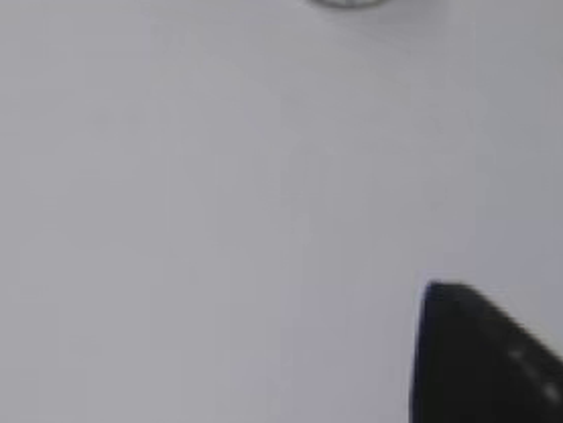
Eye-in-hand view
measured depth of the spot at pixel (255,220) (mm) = 421
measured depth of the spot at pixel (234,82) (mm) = 465
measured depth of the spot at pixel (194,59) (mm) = 473
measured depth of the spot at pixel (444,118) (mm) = 456
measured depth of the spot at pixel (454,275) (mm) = 410
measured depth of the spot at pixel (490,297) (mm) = 406
